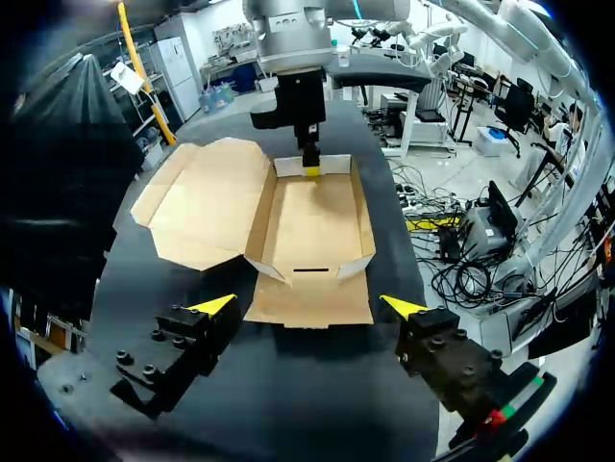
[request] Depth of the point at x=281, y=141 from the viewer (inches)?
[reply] I'd estimate 18.4 in.
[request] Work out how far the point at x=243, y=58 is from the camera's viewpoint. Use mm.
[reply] The point at x=243, y=58 sits about 2917 mm away.
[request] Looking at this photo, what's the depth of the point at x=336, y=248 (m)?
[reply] Close to 0.277 m.
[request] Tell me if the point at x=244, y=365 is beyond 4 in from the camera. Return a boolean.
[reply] true
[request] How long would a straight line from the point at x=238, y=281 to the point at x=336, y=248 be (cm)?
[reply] It's about 14.5 cm.
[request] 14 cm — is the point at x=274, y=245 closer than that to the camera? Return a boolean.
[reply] false
